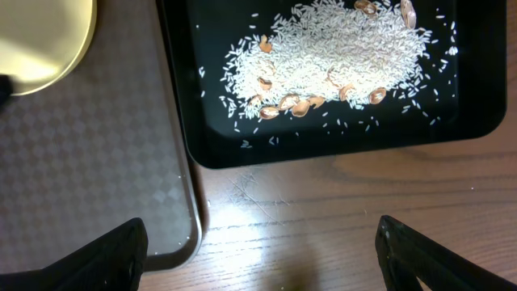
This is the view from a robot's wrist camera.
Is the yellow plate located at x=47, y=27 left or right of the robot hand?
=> Confirmed: left.
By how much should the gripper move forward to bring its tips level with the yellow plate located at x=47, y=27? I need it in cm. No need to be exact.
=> 22 cm in the pointing direction.
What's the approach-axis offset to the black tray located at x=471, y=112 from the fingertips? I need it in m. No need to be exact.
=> Close to 0.17 m.
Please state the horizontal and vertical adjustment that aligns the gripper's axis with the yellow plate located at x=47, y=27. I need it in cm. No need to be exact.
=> It's 21 cm to the left and 7 cm up.
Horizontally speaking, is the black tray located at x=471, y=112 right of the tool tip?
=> Yes.
